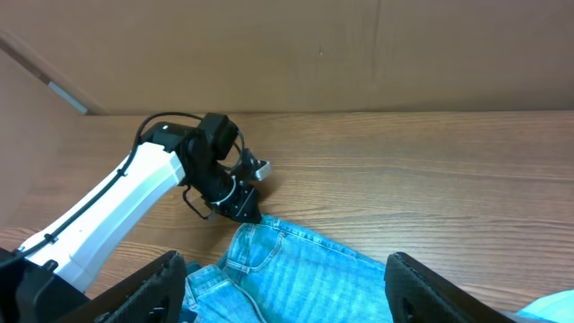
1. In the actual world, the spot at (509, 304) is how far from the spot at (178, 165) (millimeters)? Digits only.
542
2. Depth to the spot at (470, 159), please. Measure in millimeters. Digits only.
587
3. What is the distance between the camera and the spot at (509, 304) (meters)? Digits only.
0.450
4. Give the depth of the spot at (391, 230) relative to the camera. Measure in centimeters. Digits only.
54.9
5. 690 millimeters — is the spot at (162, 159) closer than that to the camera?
yep
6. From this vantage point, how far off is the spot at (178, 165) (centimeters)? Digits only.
38.9
